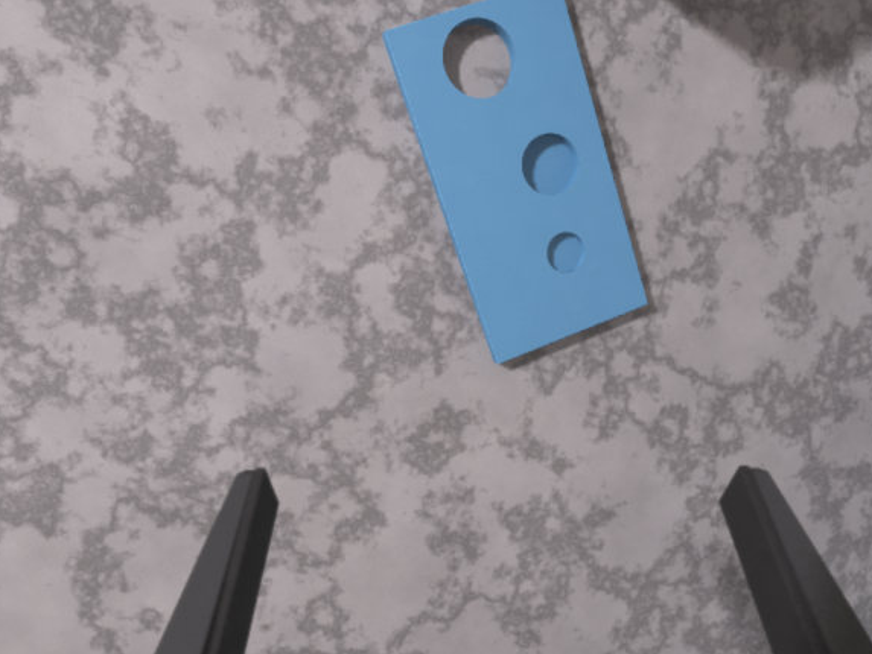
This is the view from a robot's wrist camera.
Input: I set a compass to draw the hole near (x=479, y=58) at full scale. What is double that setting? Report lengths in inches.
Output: 1.6
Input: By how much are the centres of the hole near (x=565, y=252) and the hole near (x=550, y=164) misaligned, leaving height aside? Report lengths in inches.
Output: 1.9
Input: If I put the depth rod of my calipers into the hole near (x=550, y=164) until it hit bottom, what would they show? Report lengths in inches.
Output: 0.3
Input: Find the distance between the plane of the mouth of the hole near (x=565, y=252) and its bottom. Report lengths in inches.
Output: 0.2
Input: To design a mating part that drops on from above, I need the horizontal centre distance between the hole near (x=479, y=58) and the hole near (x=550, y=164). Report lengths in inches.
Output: 2.6
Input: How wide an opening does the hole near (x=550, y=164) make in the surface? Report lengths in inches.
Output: 1.3
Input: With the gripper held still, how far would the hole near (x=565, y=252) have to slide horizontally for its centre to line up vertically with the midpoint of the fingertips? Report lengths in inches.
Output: 4.3
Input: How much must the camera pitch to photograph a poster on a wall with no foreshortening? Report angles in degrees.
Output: 77
